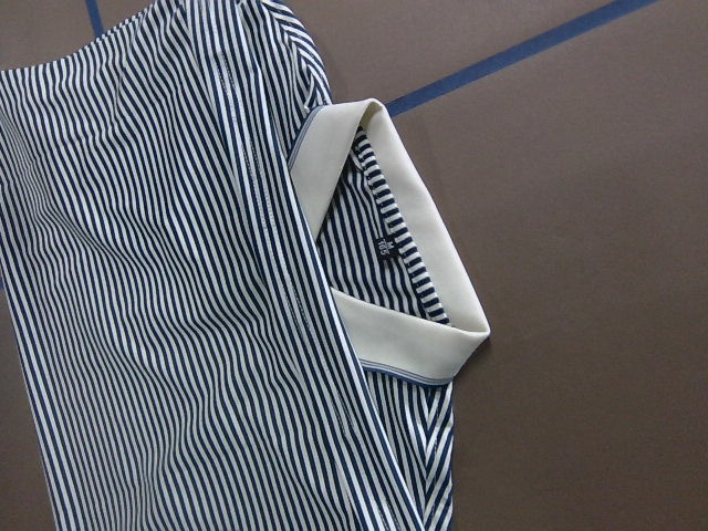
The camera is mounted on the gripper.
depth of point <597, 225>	29 cm
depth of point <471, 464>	30 cm
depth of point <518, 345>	30 cm
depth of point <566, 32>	30 cm
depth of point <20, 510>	40 cm
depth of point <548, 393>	29 cm
